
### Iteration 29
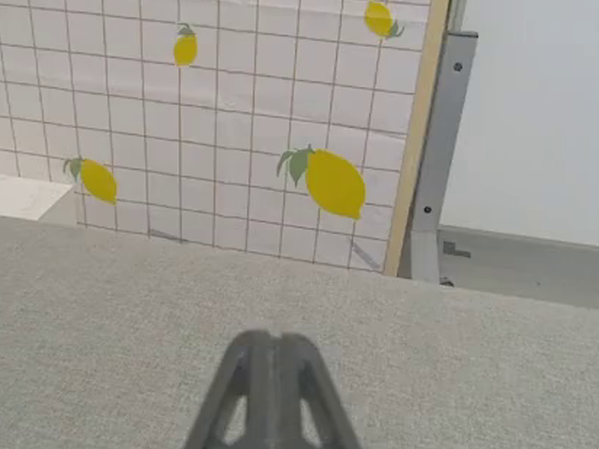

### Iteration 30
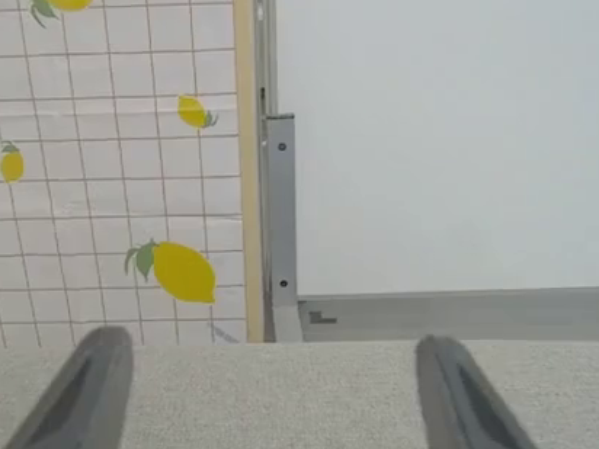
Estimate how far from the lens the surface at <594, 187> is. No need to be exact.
111 cm.
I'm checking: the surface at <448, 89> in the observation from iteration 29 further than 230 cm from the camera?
Nope.
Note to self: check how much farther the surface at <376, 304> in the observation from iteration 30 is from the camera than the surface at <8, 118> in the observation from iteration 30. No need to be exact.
32 cm.
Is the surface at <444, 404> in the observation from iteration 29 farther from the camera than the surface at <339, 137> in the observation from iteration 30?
Nope.
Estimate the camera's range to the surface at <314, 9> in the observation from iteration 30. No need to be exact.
101 cm.
